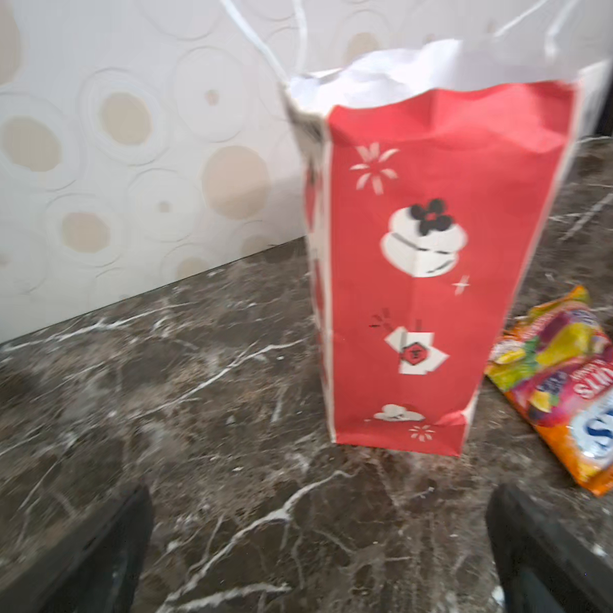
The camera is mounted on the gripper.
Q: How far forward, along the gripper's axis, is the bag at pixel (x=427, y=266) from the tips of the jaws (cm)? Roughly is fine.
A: 11
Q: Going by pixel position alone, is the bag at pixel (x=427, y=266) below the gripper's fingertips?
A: no
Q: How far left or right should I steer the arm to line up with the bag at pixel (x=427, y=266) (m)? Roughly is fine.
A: right 0.06
